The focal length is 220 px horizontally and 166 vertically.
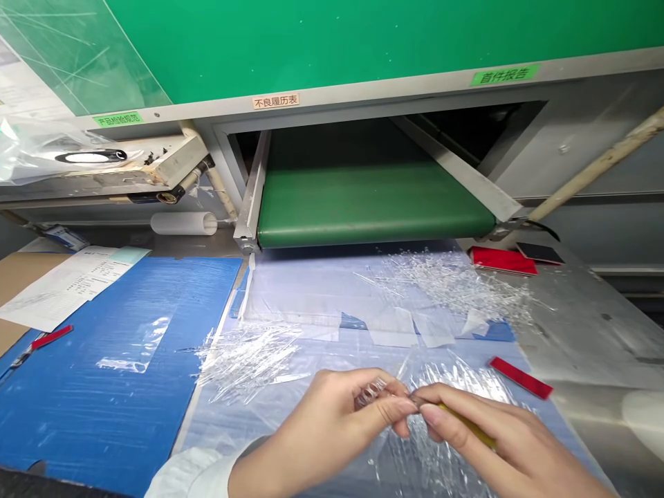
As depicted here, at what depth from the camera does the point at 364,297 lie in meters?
0.460

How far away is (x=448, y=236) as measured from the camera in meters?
0.475

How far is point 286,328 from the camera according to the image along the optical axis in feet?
1.286

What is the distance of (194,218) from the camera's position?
543mm

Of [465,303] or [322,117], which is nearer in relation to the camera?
[322,117]

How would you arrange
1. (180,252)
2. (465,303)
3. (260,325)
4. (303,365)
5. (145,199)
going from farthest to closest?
(180,252) > (465,303) > (260,325) > (303,365) > (145,199)

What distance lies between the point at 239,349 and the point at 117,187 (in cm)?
39.6

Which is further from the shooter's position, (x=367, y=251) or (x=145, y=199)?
(x=367, y=251)

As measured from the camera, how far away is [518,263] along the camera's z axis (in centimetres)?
55.2

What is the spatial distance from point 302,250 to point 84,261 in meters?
0.641

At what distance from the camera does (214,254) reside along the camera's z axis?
0.539m

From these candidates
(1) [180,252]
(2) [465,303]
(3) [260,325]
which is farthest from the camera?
(1) [180,252]

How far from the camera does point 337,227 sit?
42.6cm

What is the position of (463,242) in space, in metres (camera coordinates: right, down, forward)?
(0.304, -0.021, 0.601)

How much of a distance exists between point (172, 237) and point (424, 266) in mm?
669

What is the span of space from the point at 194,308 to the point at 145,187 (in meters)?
0.327

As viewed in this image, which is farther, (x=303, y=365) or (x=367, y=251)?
(x=367, y=251)

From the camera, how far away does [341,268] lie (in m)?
0.516

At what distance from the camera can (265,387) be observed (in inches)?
12.68

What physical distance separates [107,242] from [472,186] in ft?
3.195

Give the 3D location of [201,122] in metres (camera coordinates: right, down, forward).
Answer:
(-0.247, -0.324, 0.378)

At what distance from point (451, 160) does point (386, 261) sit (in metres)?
0.326

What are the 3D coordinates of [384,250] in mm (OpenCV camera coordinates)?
(121, 5, 562)
